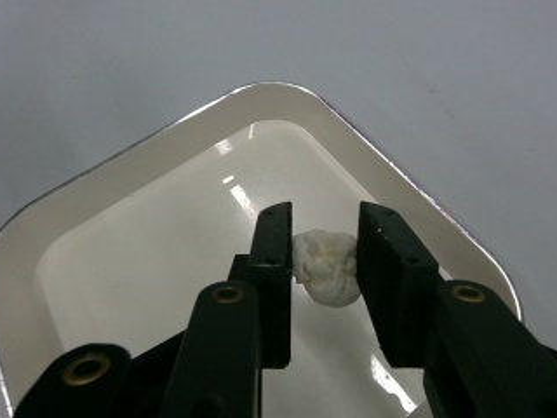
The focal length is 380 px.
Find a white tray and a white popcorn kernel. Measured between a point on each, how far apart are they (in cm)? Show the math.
White tray: pixel (103, 260), depth: about 15.2 cm
White popcorn kernel: pixel (322, 253), depth: about 9.1 cm
Difference in the image plane: about 8.4 cm
Depth difference = 15.2 - 9.1 = 6.1 cm
Total distance = sqrt(difference in the image plane^2 + depth difference^2) = sqrt(8.4^2 + 6.1^2) = 10.4 cm
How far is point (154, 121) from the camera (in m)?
0.191
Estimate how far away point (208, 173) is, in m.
0.170
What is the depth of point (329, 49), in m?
0.209
